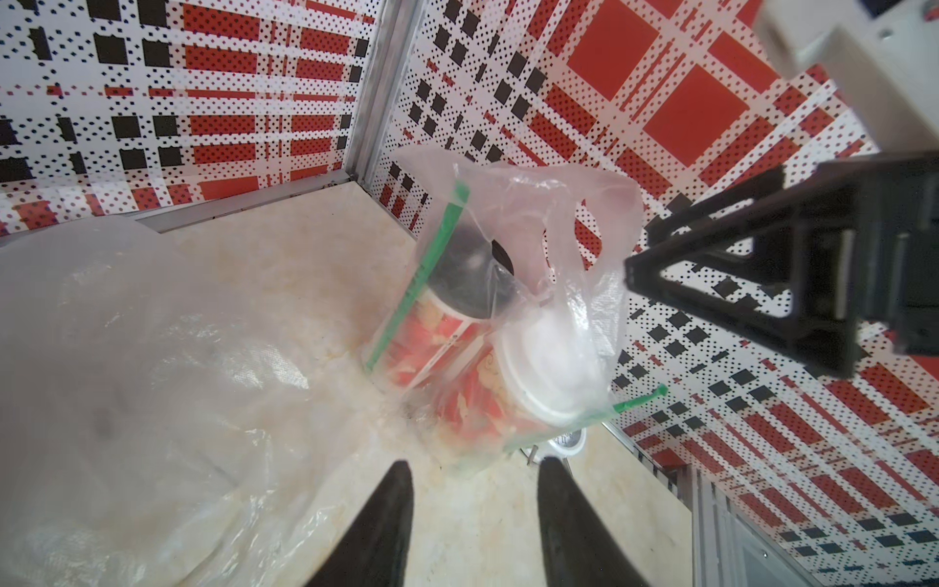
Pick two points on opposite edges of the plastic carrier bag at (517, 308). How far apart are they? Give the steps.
True size: about 16.5 cm
Edges: (404, 293), (624, 324)
Size in pixels = sqrt((624 - 404)^2 + (324 - 293)^2) = 222 px
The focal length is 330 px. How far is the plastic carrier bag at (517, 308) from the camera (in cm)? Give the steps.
Depth = focal length * true size / size in pixels = 330 * 16.5 / 222 = 24.5 cm
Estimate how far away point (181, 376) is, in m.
0.278
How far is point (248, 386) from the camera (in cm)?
29.6
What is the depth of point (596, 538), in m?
0.067
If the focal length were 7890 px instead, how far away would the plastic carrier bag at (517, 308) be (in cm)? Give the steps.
Depth = focal length * true size / size in pixels = 7890 * 16.5 / 222 = 586.4 cm
